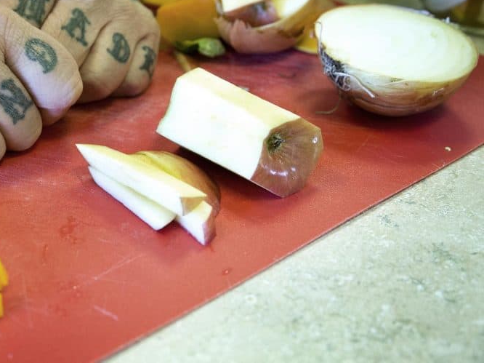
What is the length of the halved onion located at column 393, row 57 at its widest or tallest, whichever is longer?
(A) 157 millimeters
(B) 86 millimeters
B
